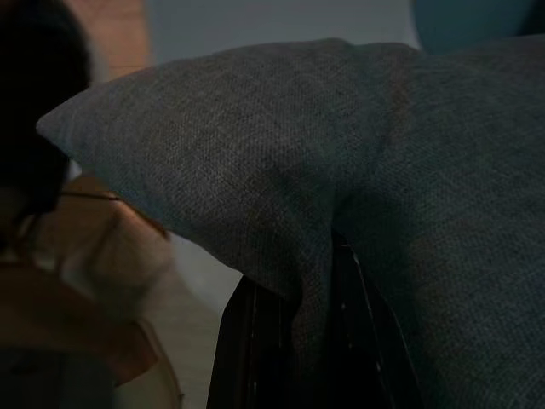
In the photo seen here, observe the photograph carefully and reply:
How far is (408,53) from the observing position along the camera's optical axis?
0.457 ft

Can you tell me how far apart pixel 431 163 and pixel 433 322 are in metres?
0.047

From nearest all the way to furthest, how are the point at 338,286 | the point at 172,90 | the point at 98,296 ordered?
the point at 338,286, the point at 172,90, the point at 98,296

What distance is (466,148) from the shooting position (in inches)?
4.36

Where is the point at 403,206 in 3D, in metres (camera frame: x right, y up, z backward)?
(0.038, -0.002, -0.103)

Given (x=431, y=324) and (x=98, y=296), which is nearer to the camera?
(x=431, y=324)

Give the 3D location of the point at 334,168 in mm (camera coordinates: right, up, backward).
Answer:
(15, 9, -91)

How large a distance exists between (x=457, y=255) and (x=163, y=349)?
881 mm

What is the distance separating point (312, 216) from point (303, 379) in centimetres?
3.4

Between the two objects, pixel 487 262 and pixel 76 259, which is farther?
pixel 76 259

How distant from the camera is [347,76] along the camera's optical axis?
11.2 centimetres

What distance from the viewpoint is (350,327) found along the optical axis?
0.223 feet

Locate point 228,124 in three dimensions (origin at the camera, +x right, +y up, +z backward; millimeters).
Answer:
(-11, 18, -82)

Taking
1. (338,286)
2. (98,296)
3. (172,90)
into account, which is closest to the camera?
(338,286)

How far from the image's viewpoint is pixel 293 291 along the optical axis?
0.074 m

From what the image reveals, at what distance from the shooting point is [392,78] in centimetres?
12.8

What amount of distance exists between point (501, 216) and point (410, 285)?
1.31 inches

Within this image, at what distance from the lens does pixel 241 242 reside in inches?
2.86

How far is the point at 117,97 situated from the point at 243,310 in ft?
0.249

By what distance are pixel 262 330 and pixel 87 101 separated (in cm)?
9.4

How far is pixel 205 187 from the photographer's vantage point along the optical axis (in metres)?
0.074

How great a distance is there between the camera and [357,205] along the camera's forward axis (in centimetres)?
10.5
